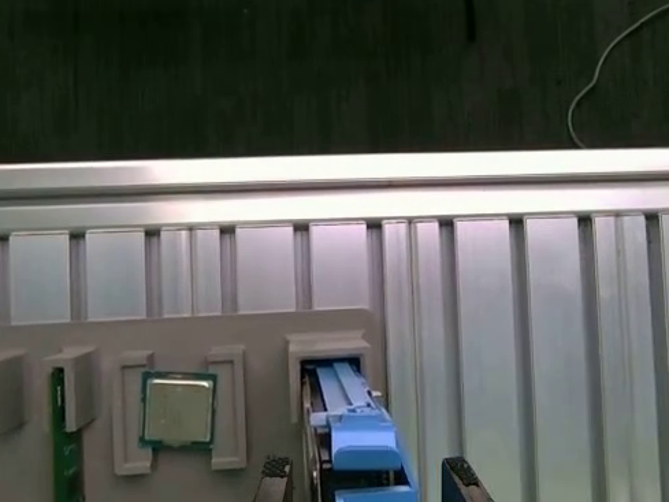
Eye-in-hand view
Q: Not the pixel distance, the real one: how far is the surface at column 598, row 278 from the surface at column 114, row 130?
(A) 102.0 cm
(B) 195.2 cm
(C) 373.8 cm
A: A
Q: Not the pixel distance, the real one: how far is the surface at column 543, row 293 from the surface at column 588, row 56?
(A) 36.4 cm
(B) 21.2 cm
(C) 107.6 cm
(D) 62.6 cm
A: C
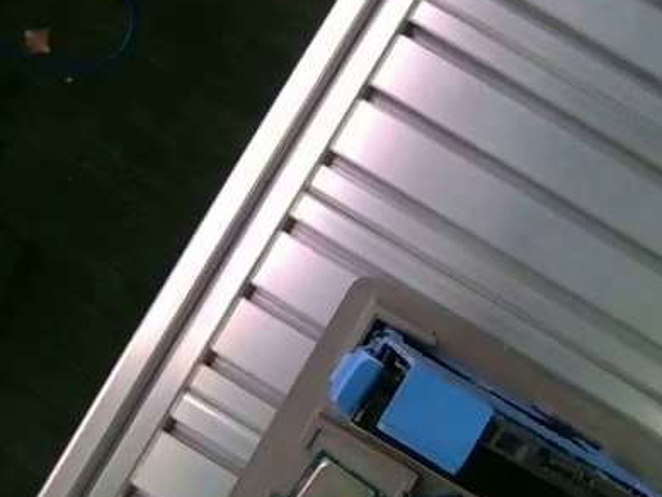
Q: Not the pixel distance, the real one: how far is the surface at column 29, row 43 from the surface at column 31, row 373?
(A) 24.2 cm
(B) 37.5 cm
(C) 58.3 cm
(D) 15.6 cm
A: C
Q: Not the pixel distance, the real one: how far is the surface at column 70, row 256 from the surface at column 610, row 405?
(A) 168.0 cm
(B) 106.7 cm
(C) 416.4 cm
(D) 264.5 cm
A: B
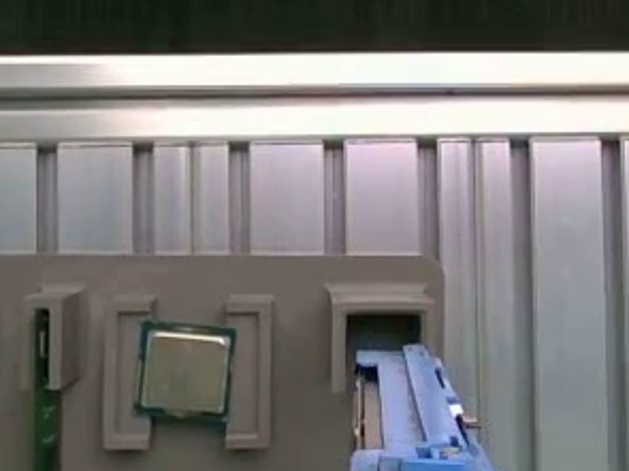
Q: Not the pixel distance, the real one: how far is the surface at column 43, row 378 from the surface at column 231, row 295?
(A) 7.7 cm
(B) 5.4 cm
(C) 3.8 cm
(D) 2.6 cm
A: A
Q: Not the pixel distance, the real one: how far is the surface at column 404, row 331 from the surface at column 346, row 5?
(A) 89.2 cm
(B) 46.9 cm
A: A
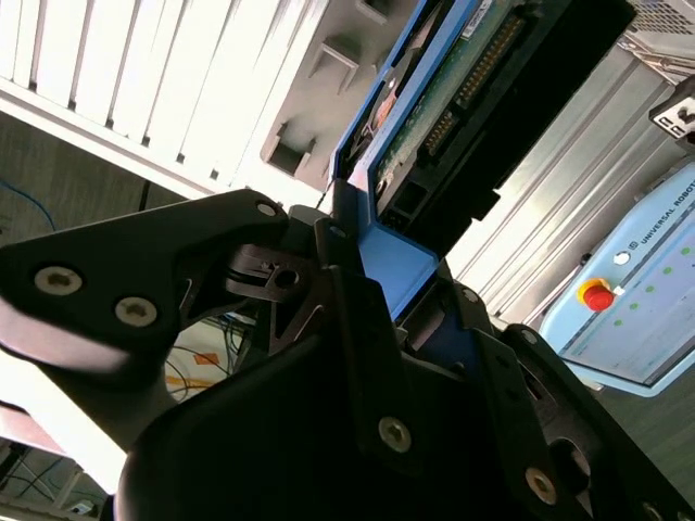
Q: Not the pixel distance, the real one: how far is the surface at column 672, row 385 from the surface at column 206, row 423?
(A) 121.6 cm
(B) 226.3 cm
A: B
Q: Not the pixel distance, the real one: how far is the surface at column 51, row 165 from the surface at column 57, row 482?
(A) 165.6 cm
(B) 86.9 cm
A: A
